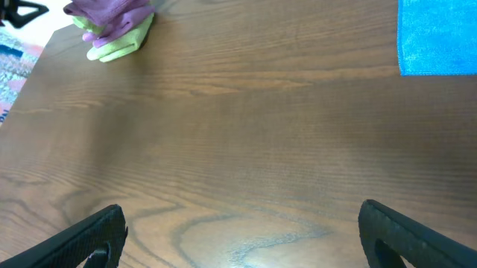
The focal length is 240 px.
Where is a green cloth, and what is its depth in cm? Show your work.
Position in the image: (82, 22)
Edge pixels: (72, 18), (101, 31)
Apparent size = √((101 − 72)² + (31 − 18)²) = 32 px
True size ≈ 6.5 cm
Depth = focal length × true size ÷ apparent size = 240 × 6.5 ÷ 32 = 48.8 cm
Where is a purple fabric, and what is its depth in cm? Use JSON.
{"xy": [95, 11], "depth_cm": 49.9}
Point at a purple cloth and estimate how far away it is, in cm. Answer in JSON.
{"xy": [130, 19], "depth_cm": 51.4}
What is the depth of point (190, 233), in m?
0.317
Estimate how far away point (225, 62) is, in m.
0.408
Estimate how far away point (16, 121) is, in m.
0.722
